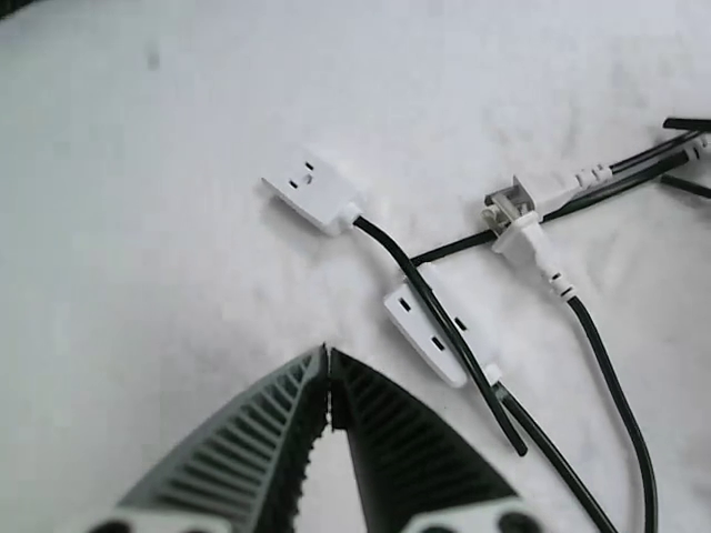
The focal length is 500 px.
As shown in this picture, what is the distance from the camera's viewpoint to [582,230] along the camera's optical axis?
0.224 meters

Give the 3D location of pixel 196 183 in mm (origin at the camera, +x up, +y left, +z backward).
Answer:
(52, 101, -314)

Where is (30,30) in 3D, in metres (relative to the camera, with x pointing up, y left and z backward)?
(0.212, 0.293, -0.447)

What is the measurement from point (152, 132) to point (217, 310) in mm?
148

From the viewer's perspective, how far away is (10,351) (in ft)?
1.043

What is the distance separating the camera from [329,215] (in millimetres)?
253

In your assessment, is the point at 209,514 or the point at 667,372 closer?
the point at 209,514

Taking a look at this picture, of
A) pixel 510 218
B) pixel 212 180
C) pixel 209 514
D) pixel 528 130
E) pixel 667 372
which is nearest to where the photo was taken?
pixel 209 514

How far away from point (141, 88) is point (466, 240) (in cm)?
27.0

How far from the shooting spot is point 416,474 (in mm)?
89

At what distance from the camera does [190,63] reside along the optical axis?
1.169ft

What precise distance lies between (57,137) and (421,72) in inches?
10.97

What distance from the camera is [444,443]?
95 mm

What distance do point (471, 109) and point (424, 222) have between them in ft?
0.221

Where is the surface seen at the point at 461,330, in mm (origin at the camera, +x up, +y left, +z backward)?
(-28, -46, -221)

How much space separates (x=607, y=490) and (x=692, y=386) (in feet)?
0.167

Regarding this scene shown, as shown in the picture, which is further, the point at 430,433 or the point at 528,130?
the point at 528,130

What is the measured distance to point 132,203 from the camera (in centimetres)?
32.6

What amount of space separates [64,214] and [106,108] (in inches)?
3.41

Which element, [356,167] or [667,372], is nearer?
[667,372]

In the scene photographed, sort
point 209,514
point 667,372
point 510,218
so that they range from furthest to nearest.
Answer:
1. point 510,218
2. point 667,372
3. point 209,514

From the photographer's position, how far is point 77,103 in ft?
1.261

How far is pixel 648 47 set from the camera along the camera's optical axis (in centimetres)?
24.2
